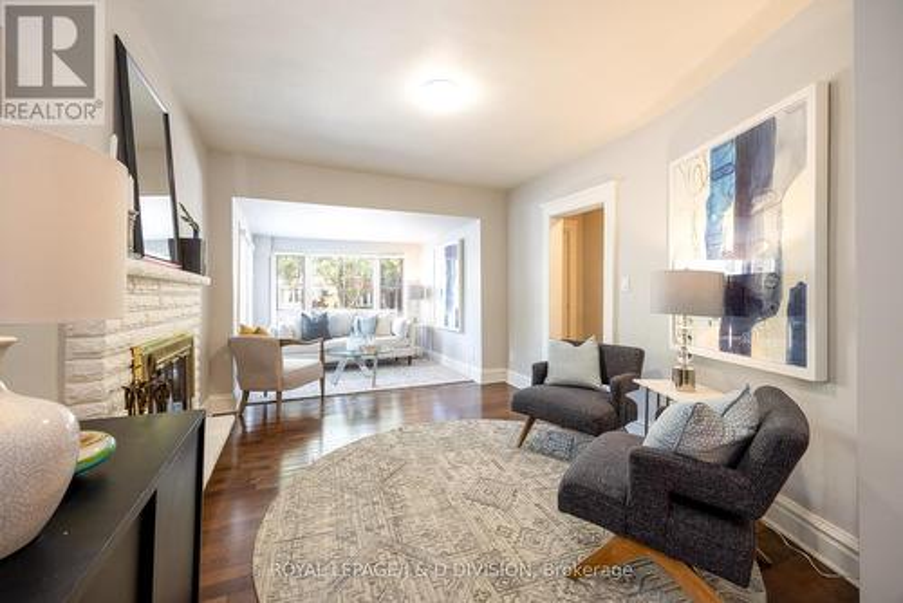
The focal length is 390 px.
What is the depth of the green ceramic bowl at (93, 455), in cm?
93.1
